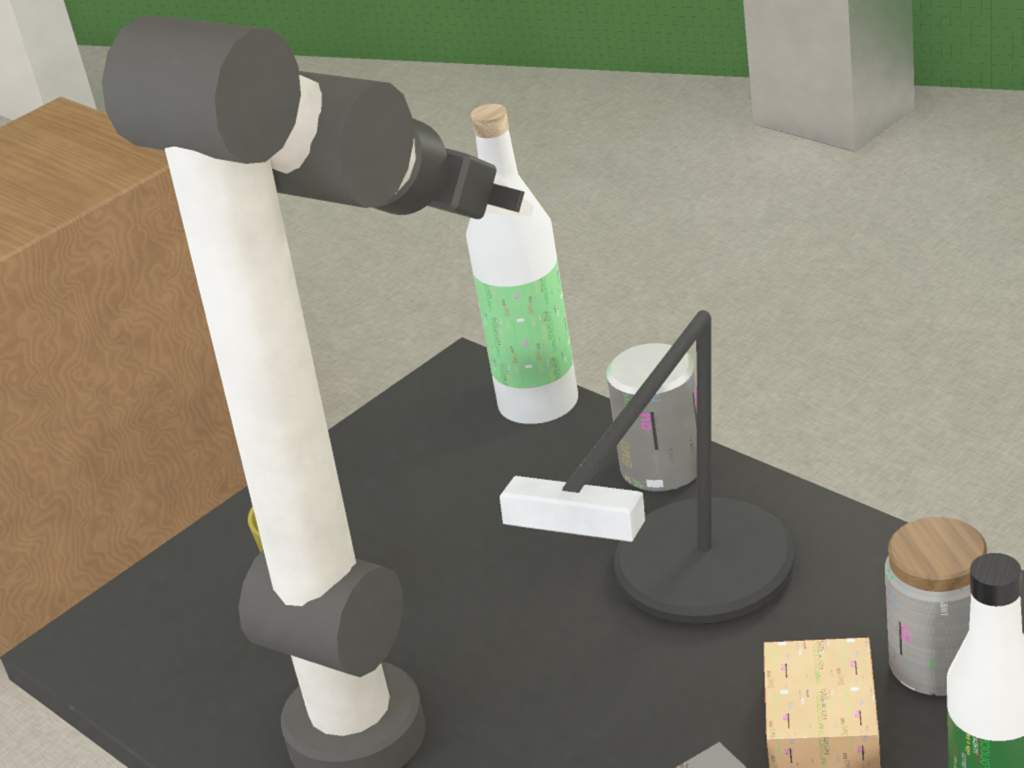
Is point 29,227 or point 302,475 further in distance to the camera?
point 29,227

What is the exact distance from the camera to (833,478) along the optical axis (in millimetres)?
2854

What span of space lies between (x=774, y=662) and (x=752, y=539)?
163 millimetres

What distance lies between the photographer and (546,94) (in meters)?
4.089

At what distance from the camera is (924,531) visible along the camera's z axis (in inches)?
52.44

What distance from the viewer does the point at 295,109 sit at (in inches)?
44.54

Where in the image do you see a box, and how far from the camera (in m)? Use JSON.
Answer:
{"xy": [821, 704], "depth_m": 1.321}

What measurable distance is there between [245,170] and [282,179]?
6.4 centimetres

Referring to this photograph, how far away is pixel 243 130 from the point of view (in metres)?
1.093

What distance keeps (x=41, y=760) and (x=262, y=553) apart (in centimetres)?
141.8

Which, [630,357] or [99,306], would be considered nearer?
[630,357]

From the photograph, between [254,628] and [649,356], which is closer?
[254,628]

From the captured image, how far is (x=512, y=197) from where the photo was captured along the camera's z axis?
4.339 ft

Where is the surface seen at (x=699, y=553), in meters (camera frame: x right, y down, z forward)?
(0.151, 0.137, 1.501)

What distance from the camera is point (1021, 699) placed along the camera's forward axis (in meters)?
1.150

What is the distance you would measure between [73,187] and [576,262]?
3.674 feet

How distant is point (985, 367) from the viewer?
302.9cm

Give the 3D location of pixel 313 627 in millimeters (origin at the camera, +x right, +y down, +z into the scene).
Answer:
(-138, 169, 1291)
